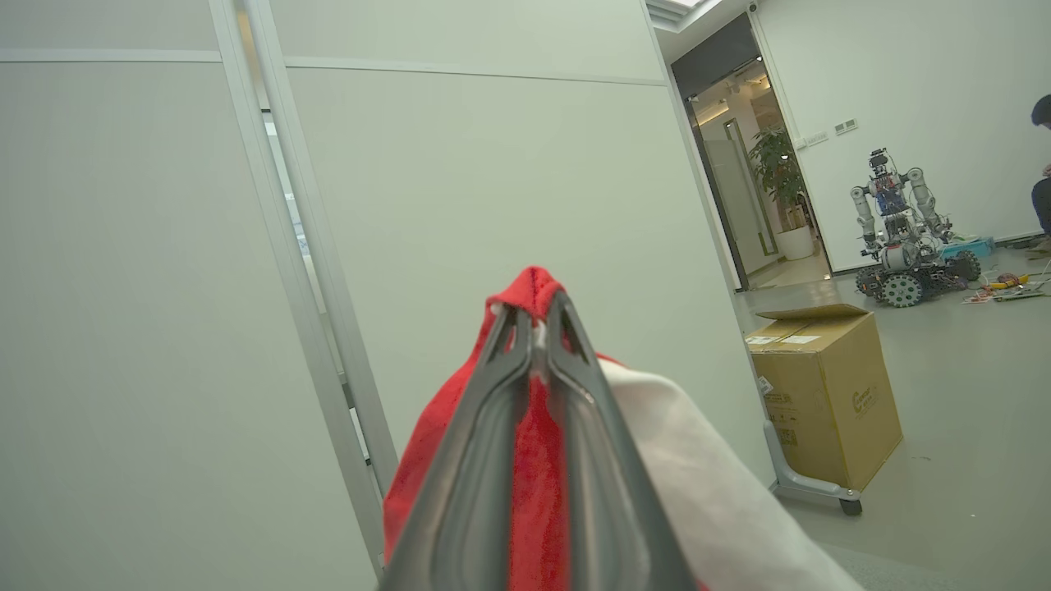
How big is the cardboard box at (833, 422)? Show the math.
True size ~ 44.9 cm
Edge pixels: (805, 309), (849, 487)
Size in pixels = sqrt((849 - 805)**2 + (487 - 309)**2) = 183 px
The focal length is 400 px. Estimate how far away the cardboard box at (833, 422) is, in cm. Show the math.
Depth = focal length * true size / size in pixels = 400 * 44.9 / 183 = 98.1 cm
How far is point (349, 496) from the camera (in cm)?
49.9
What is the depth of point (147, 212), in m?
0.402
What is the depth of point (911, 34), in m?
2.088
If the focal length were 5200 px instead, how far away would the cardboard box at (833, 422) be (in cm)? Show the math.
Depth = focal length * true size / size in pixels = 5200 * 44.9 / 183 = 1275.8 cm
